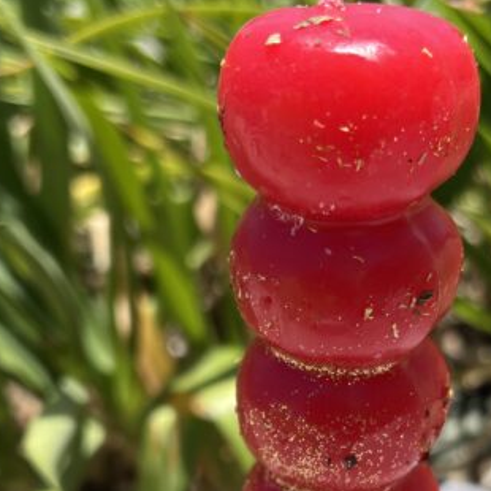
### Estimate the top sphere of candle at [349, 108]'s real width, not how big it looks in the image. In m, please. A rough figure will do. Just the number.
0.04

